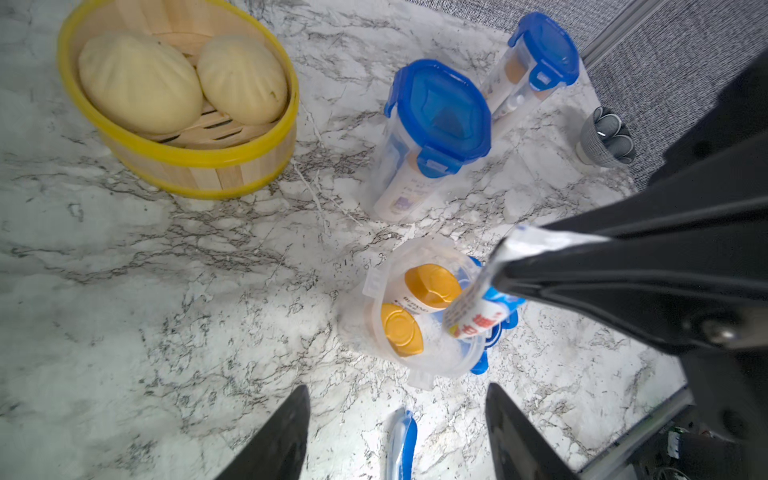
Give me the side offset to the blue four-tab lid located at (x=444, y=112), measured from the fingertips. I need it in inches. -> 1.5 in to the right.
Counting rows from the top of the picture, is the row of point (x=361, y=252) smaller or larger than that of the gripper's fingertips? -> The row number is smaller for point (x=361, y=252).
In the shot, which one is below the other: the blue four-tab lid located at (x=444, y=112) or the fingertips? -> In the shot, the fingertips are below the blue four-tab lid located at (x=444, y=112).
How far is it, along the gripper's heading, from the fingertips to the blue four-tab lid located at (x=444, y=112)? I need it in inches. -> About 6.4 in along the axis.
